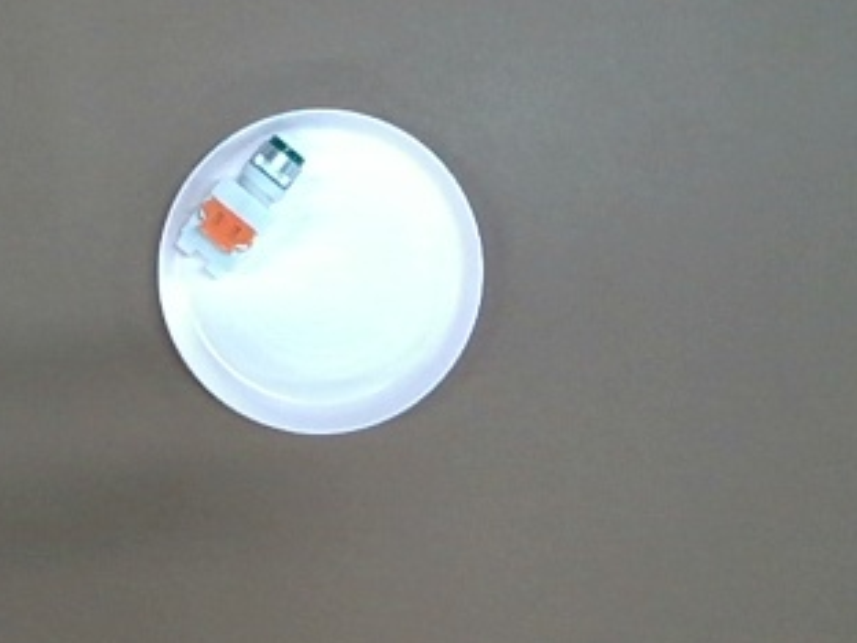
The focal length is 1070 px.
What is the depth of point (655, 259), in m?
0.616
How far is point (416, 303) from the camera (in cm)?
61.7
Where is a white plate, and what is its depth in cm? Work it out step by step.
Location: (344, 314)
Edge pixels: (160, 272), (482, 272)
Span in pixels = 482 - 160 = 322 px
Physical span: about 18.3 cm
Depth = focal length * physical span / span in pixels = 1070 * 18.3 / 322 = 60.8 cm
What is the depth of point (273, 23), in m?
0.605
